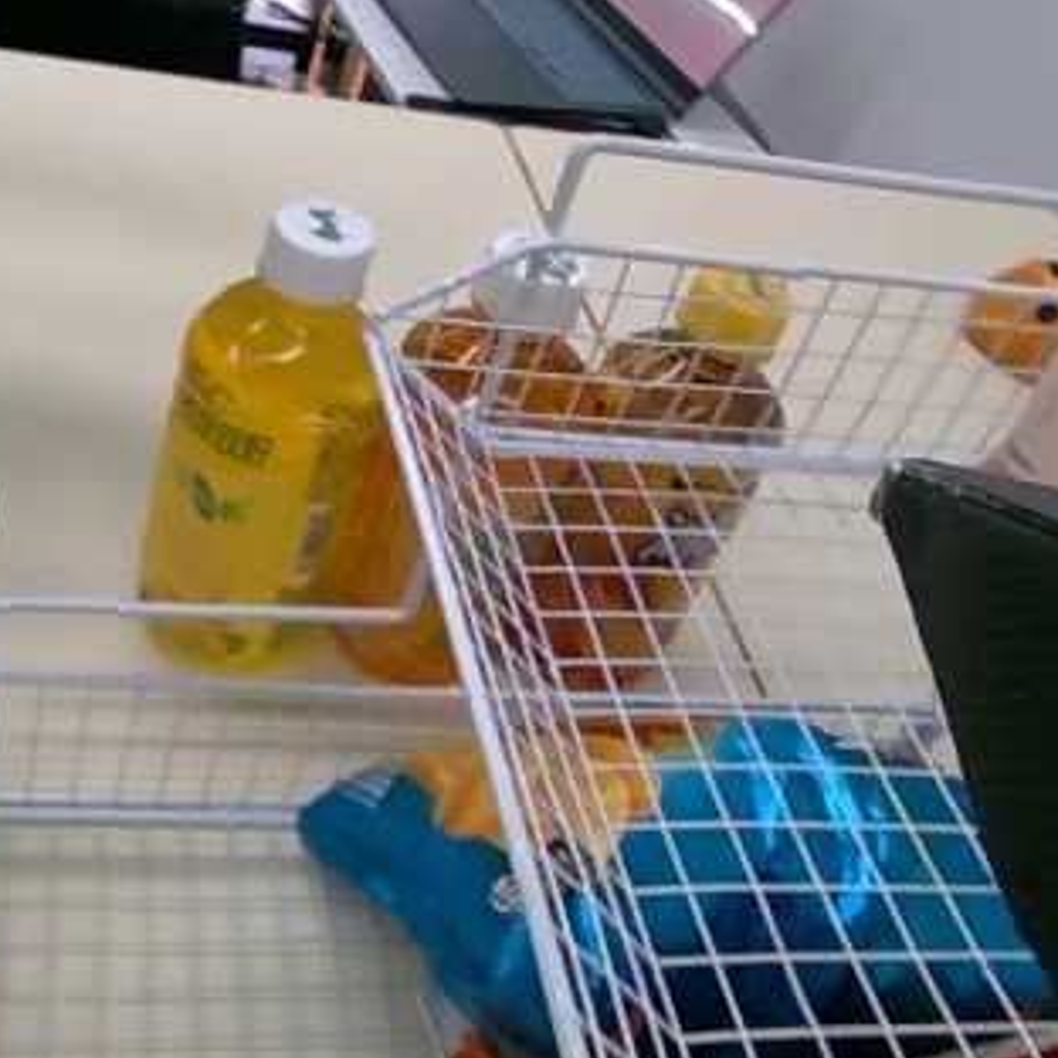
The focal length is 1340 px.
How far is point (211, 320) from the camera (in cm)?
36.4
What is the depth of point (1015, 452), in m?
0.266
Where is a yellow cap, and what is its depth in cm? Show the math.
Pixel: (730, 306)
Edge pixels: (685, 297), (787, 323)
Apparent size = sqrt((787 - 685)^2 + (323 - 297)^2) = 105 px
Physical size: about 2.9 cm
Depth = focal length * physical size / apparent size = 1340 * 2.9 / 105 = 37.0 cm
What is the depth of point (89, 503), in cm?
46.2
